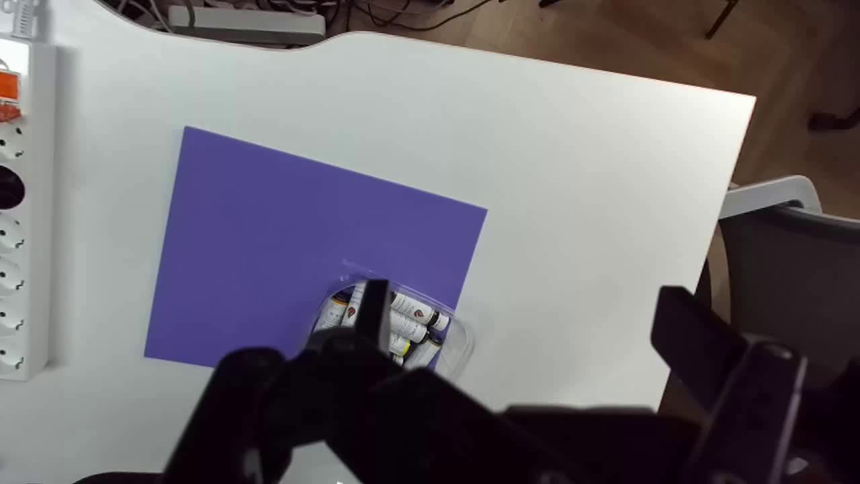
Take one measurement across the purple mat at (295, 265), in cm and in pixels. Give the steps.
True span ≈ 32.6 cm
Opposite edges: (164, 241), (459, 297)
Apparent span = √((459 - 164)² + (297 - 241)²) = 300 px
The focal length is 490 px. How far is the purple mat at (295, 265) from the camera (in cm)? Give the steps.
Depth = focal length · true span / apparent span = 490 · 32.6 / 300 = 53.2 cm
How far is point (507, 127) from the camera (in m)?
0.54
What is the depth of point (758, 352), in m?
0.12
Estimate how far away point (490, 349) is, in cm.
63.0
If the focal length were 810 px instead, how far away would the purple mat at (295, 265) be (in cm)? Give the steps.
Depth = focal length · true span / apparent span = 810 · 32.6 / 300 = 88.0 cm
